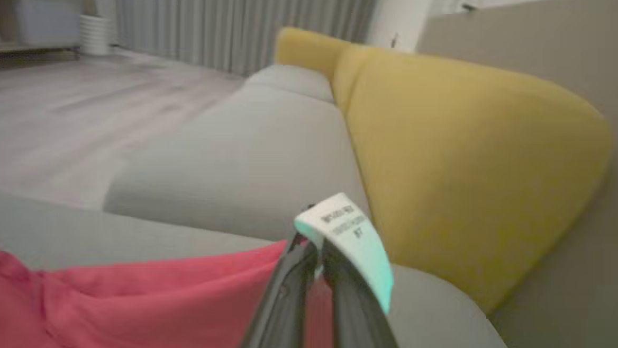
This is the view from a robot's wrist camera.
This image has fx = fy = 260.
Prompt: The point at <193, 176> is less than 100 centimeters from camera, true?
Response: yes

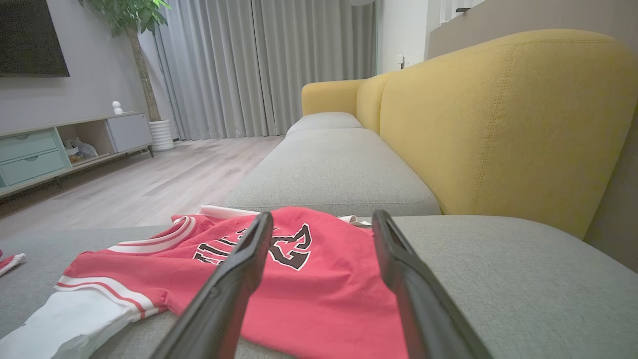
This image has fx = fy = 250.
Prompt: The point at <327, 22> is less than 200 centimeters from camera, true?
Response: no

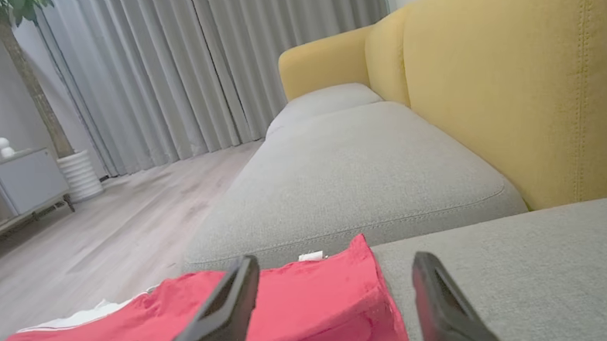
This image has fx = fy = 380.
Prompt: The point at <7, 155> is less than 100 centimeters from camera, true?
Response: no

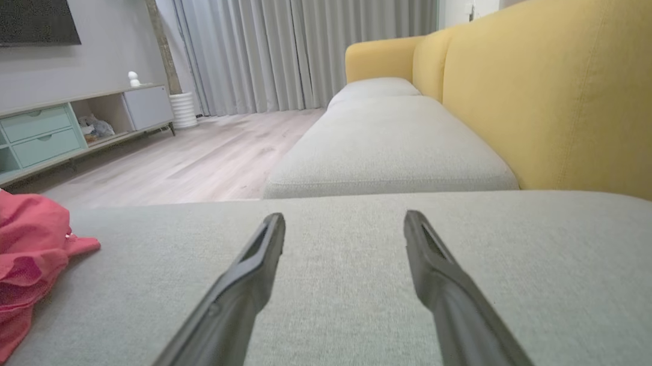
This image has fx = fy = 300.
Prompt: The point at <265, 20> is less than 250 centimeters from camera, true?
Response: no

